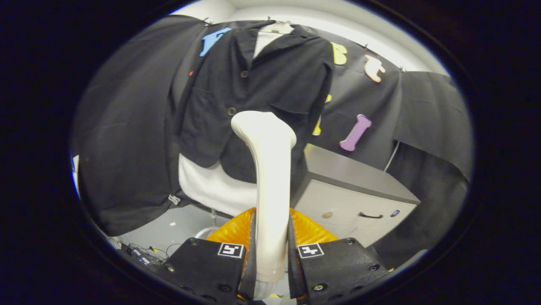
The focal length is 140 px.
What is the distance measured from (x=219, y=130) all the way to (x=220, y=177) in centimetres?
15.3

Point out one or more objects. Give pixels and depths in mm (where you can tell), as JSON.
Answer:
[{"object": "white garment steamer", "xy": [270, 178], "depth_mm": 121}, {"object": "black button-up jacket", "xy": [262, 84], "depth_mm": 309}, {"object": "white shirt", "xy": [211, 186], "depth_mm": 372}, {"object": "pale hanger", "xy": [276, 28]}, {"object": "grey cabinet", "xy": [355, 190], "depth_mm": 285}]

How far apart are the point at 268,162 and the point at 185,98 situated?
405mm

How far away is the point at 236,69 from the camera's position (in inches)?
11.77

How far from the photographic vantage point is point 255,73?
0.984 ft

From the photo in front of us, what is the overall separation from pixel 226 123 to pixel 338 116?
28.38 inches

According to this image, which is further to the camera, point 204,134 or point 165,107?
point 165,107

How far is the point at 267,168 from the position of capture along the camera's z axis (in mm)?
124

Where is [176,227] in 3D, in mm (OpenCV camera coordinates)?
(-907, 778, 822)

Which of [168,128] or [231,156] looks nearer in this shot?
[231,156]

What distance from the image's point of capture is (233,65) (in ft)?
0.970

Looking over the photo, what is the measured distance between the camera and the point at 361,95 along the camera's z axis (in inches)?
27.41

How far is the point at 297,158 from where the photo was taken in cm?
38.0

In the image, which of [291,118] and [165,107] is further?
[165,107]

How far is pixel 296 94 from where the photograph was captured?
31.8 cm

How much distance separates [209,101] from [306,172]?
334mm

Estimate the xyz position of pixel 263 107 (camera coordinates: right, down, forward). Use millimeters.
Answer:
(-26, -134, 322)

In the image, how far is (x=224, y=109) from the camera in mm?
326
